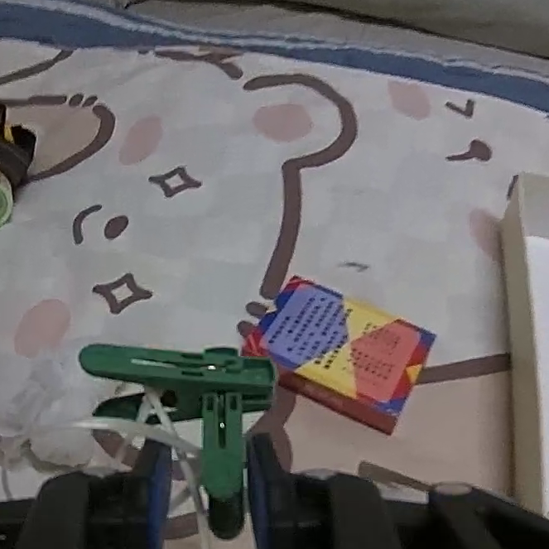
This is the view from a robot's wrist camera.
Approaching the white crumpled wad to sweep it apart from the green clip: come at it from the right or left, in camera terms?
right
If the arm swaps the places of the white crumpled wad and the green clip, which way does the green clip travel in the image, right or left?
left
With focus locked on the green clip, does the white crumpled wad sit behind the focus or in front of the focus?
behind the focus
